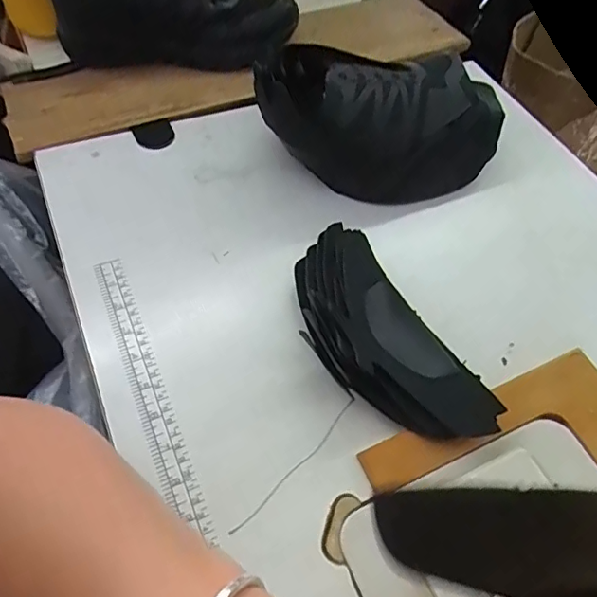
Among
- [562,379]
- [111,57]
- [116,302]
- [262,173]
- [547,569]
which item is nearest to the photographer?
[547,569]

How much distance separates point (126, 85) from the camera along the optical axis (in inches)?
24.30

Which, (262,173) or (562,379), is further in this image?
(262,173)

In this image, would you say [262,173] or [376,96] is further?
[262,173]

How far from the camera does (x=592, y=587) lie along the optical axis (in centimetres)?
16.4

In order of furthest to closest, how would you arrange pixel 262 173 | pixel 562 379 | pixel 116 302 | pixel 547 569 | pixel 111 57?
1. pixel 111 57
2. pixel 262 173
3. pixel 116 302
4. pixel 562 379
5. pixel 547 569

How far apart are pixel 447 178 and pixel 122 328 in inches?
13.33

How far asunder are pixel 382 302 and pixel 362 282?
2.5cm

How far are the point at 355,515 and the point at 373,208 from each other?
282 mm

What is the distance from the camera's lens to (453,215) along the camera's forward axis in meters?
0.520

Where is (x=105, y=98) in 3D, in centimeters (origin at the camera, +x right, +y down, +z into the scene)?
(-21.7, -22.6, 61.0)

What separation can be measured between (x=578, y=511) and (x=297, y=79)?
403 millimetres

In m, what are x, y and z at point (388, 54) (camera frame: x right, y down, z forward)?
(0.108, -0.296, 0.656)

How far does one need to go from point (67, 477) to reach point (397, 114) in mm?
392

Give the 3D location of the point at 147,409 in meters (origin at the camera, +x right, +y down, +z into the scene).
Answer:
(-0.108, 0.080, 0.388)

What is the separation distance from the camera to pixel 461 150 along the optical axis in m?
0.525

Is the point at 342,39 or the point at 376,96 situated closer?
the point at 376,96

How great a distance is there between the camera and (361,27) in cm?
67.8

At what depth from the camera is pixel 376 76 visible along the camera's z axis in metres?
0.495

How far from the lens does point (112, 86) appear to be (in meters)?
0.614

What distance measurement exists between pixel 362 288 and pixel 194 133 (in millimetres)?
256

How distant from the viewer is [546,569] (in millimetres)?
161

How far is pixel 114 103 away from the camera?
24.12 inches
